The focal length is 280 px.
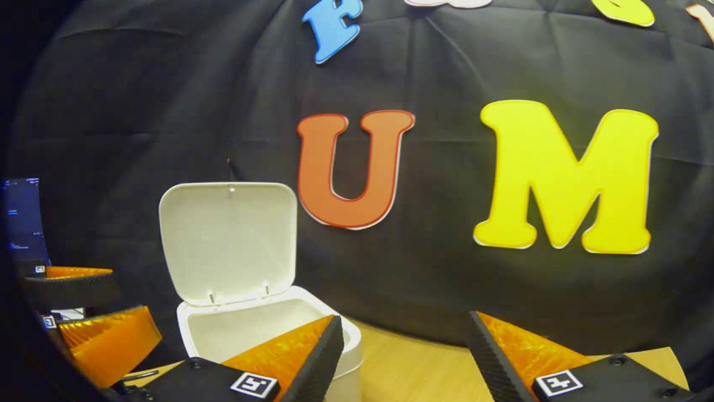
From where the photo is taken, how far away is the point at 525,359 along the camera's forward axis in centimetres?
7.8

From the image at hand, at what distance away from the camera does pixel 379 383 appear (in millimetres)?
487

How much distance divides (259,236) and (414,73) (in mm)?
536

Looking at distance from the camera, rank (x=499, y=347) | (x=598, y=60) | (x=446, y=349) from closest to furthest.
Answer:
(x=499, y=347) < (x=598, y=60) < (x=446, y=349)

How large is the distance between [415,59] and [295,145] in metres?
0.441

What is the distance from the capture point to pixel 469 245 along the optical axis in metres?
0.532

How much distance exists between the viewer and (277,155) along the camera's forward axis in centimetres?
83.4

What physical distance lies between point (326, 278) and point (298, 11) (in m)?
1.120

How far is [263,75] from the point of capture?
0.885 m

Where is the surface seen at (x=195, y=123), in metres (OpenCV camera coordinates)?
(-0.582, -0.298, 0.789)

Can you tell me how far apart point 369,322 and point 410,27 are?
95.6 cm

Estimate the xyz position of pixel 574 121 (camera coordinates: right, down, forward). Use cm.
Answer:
(42.9, -18.7, 38.8)

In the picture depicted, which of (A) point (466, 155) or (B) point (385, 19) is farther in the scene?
(B) point (385, 19)

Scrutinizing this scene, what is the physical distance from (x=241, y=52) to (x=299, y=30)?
26.4cm

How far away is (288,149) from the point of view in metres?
0.805

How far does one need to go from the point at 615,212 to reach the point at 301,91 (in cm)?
91.1

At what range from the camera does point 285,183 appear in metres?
0.820

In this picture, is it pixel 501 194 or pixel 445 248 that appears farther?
pixel 445 248

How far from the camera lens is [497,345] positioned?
9.7 cm

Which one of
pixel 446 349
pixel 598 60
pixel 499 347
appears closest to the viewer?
pixel 499 347

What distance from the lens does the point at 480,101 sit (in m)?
0.497

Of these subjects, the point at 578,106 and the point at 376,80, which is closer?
the point at 578,106

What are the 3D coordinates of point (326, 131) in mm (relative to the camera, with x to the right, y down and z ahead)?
(-90, -216, 725)
